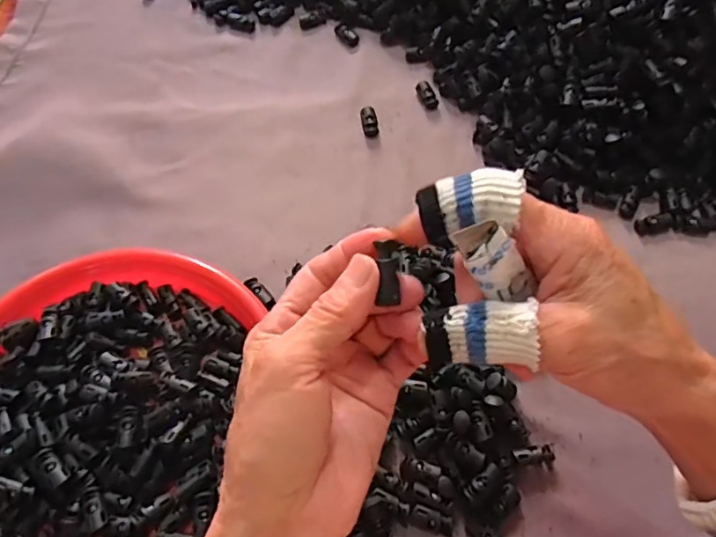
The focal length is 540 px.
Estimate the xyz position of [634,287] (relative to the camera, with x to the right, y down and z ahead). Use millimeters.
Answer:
(105, 7, 205)

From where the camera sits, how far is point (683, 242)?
0.434 metres

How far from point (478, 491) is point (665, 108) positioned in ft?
1.112

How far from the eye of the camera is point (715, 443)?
0.710 feet

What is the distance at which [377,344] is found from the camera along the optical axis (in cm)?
25.6

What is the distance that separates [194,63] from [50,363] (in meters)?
0.315

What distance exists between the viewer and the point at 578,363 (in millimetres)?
198

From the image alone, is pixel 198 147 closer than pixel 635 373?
No

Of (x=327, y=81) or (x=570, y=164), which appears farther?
(x=327, y=81)

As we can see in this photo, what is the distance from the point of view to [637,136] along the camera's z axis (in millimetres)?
445

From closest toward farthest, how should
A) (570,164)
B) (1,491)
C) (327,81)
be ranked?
(1,491) < (570,164) < (327,81)

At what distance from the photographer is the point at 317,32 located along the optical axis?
55.3 centimetres

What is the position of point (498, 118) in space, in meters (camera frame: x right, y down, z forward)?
(0.124, -0.132, 0.476)

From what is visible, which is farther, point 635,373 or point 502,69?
point 502,69

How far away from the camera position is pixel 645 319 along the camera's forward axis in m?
0.204

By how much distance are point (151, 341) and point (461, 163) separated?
0.295m

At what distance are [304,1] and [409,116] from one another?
0.185 m

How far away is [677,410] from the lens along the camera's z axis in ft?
0.684

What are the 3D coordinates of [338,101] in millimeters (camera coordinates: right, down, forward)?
(-18, -155, 503)

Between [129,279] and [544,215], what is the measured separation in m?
0.335

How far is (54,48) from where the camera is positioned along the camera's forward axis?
1.816 ft

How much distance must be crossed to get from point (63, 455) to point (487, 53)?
0.466 m

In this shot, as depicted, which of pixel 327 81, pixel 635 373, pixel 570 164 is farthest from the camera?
pixel 327 81
